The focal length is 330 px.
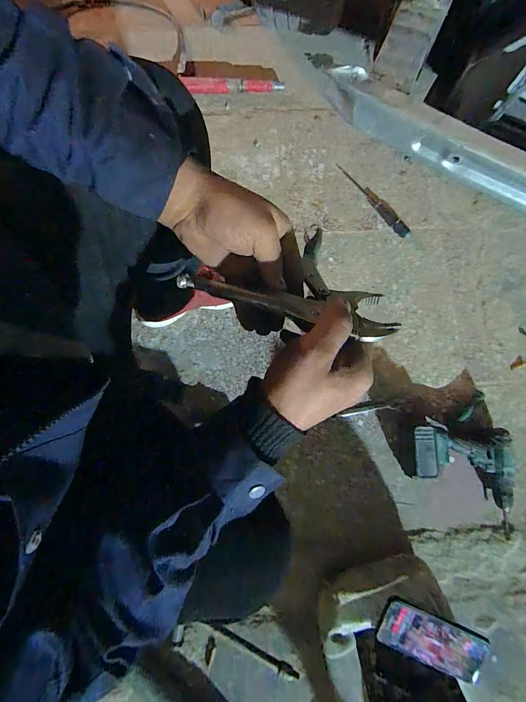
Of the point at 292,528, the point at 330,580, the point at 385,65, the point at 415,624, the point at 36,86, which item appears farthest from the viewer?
the point at 292,528

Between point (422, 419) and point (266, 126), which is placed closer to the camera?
point (422, 419)

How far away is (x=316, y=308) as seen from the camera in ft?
0.997

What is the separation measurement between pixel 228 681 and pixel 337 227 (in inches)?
38.93

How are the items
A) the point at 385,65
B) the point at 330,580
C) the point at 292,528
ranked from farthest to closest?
the point at 292,528 → the point at 330,580 → the point at 385,65

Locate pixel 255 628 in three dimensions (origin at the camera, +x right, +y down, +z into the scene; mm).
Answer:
(-12, 533, 719)

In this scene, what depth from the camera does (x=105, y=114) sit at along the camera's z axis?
23.4 centimetres

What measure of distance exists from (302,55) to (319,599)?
1.335 m

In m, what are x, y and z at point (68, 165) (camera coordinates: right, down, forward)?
(-0.155, -0.150, 0.248)

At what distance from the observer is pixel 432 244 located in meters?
0.800

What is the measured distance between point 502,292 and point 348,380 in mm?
757

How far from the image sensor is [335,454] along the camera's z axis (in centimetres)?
76.6

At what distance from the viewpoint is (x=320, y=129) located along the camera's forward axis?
0.835m

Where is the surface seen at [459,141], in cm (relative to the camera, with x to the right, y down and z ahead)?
(25.1, -26.9, 37.7)

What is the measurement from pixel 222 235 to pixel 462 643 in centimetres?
71.4

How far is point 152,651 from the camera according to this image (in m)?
0.695

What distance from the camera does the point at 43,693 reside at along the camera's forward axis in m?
0.253

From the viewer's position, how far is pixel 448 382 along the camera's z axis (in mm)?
775

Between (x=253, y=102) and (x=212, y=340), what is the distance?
2.249ft

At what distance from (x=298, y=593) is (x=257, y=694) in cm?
23.8

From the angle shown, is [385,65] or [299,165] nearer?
[385,65]

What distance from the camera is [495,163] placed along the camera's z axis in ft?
1.243
